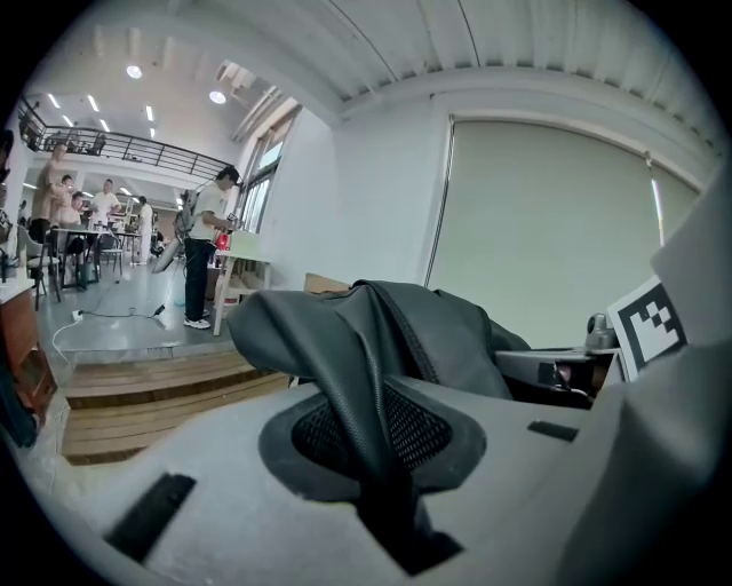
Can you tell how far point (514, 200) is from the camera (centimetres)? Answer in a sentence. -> Point (514, 200) appears at a camera distance of 84.2 cm.
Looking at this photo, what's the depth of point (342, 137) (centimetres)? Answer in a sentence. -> Along the camera's viewing axis, point (342, 137) is 139.2 cm out.
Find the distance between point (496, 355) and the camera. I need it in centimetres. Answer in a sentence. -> The distance between the lens and point (496, 355) is 14.9 cm.
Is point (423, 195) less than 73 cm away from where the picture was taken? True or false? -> false
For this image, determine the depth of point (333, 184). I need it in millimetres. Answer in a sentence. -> From where the picture was taken, point (333, 184) is about 1419 mm away.
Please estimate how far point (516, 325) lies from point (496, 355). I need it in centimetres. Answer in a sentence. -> The 3D distance between point (516, 325) and point (496, 355) comes to 105.9 cm.
